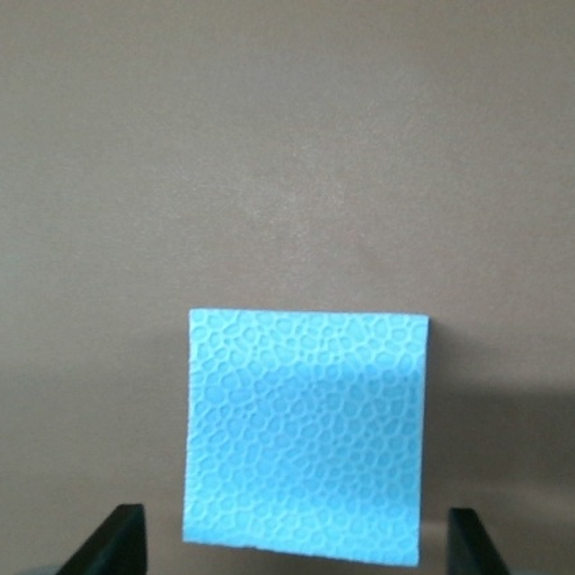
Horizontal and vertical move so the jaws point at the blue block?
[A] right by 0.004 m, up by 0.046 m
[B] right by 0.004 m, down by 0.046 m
A
